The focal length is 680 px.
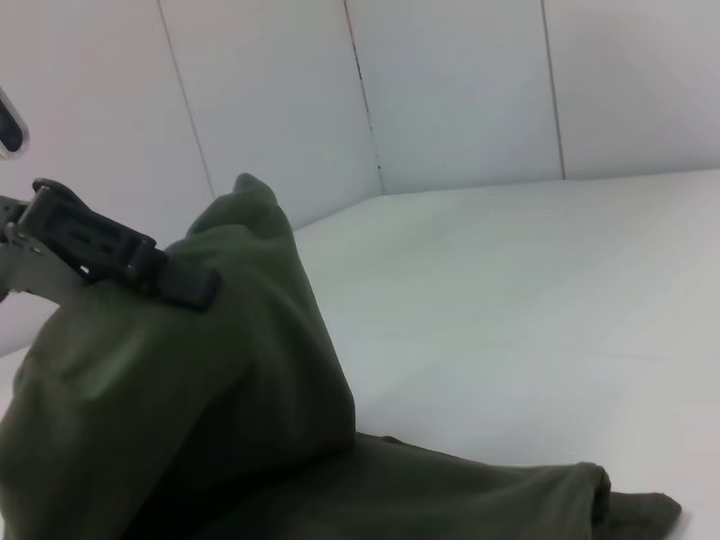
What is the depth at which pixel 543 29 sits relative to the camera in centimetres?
102.9

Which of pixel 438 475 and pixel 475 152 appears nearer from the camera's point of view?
pixel 438 475

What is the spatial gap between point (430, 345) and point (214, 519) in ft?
0.85

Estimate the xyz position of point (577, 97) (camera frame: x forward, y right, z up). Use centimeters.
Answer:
(103.1, 31.7, 26.4)

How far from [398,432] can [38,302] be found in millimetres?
631

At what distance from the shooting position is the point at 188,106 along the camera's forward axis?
1.05 meters

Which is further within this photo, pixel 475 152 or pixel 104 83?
pixel 475 152

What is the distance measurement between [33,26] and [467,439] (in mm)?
783

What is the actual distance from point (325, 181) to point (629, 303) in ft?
2.58

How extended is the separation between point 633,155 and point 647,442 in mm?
725

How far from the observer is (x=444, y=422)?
442mm

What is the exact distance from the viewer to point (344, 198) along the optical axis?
130.7cm

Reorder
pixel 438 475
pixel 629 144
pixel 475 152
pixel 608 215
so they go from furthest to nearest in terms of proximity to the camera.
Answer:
pixel 475 152 > pixel 629 144 > pixel 608 215 > pixel 438 475

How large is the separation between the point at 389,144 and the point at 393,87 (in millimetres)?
110

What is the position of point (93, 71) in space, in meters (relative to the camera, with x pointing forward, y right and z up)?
(0.935, -0.370, 0.274)

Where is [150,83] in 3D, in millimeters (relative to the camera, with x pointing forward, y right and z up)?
(999, -315, 276)

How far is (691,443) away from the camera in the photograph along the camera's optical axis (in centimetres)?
36.3

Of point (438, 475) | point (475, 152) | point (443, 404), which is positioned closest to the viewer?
point (438, 475)

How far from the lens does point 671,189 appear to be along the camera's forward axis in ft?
2.91

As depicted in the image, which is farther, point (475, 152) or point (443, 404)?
point (475, 152)

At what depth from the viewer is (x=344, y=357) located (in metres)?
0.59

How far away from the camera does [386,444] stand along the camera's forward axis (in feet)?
1.31

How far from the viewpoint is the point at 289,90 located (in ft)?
3.93
